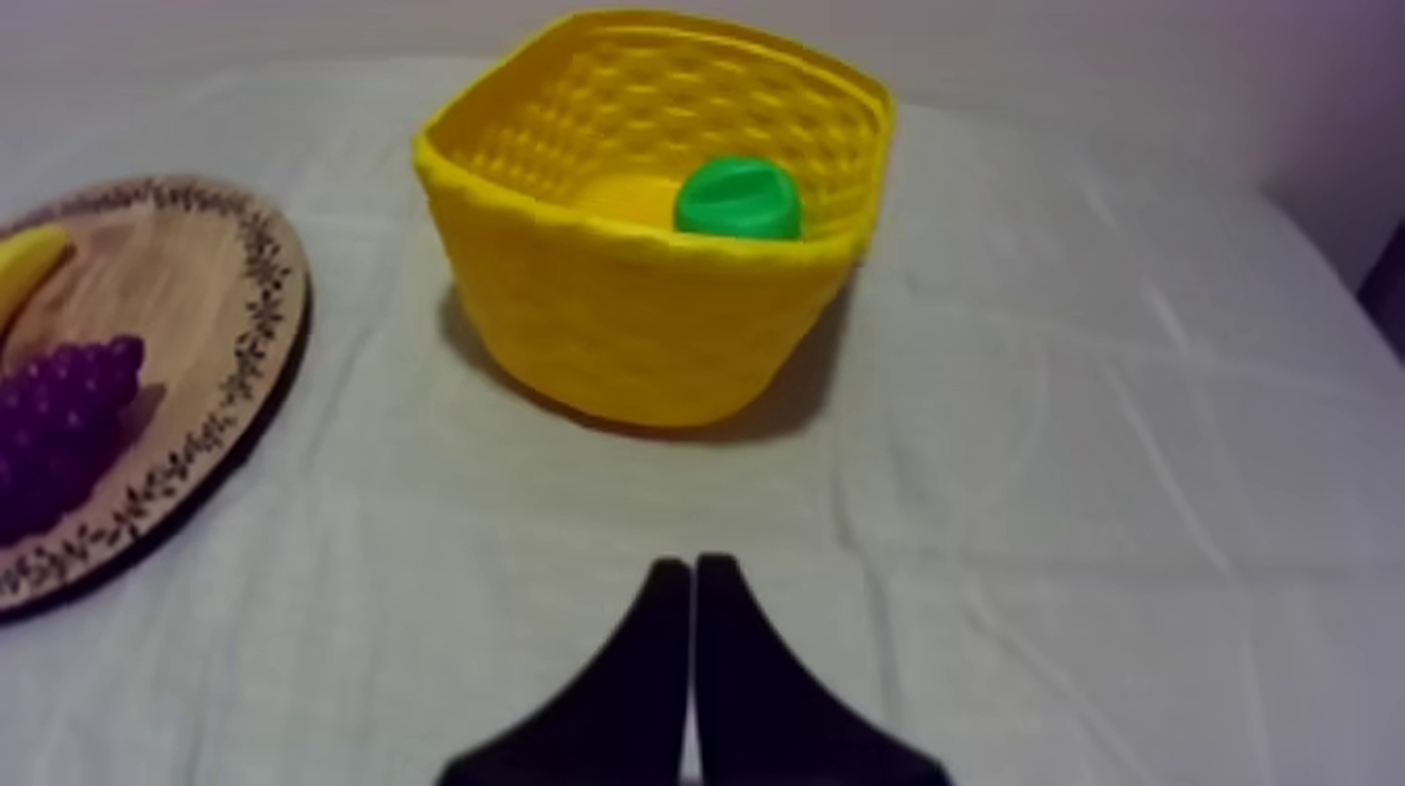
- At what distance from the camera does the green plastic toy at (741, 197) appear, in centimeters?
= 38.9
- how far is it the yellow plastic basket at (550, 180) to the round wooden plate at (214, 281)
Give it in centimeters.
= 18.7
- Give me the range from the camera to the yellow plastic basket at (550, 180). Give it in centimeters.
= 41.5
